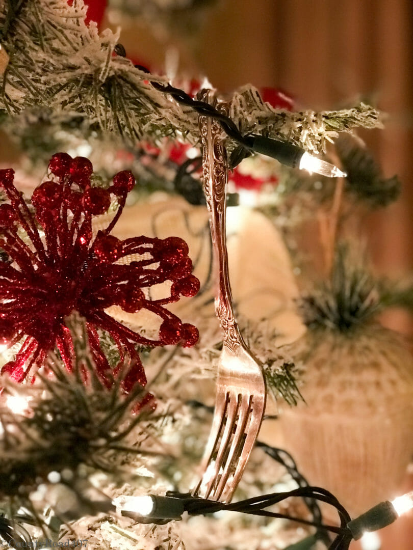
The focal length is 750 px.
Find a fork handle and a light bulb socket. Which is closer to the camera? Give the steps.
Fork handle: pixel (218, 218), depth ≈ 34.8 cm
Light bulb socket: pixel (159, 511), depth ≈ 29.5 cm
Comparison: 29.5 < 34.8
Closer to the camera: light bulb socket
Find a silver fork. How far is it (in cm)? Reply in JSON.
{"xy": [235, 349], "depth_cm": 35.8}
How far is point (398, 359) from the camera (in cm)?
48.4
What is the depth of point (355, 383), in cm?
47.4
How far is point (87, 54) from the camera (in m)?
0.306
